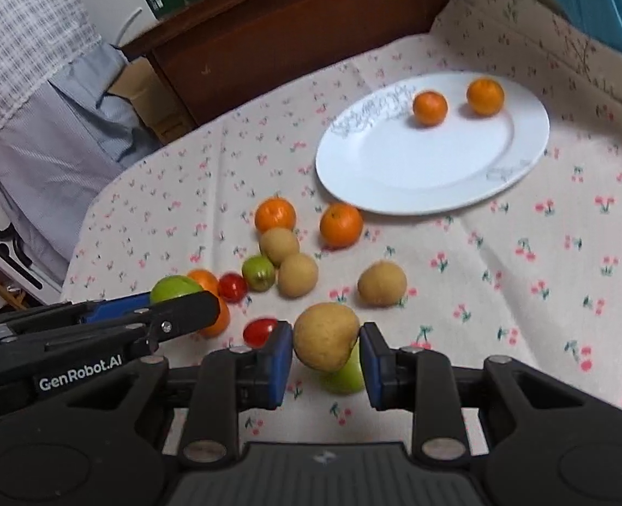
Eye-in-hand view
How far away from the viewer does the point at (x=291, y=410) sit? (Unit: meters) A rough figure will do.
0.22
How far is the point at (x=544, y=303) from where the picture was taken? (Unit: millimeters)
195
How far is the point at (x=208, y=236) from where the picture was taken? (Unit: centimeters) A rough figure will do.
37
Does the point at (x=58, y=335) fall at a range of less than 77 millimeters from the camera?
No.
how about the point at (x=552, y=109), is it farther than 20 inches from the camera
No.
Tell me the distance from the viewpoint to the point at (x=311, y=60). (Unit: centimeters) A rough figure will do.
51
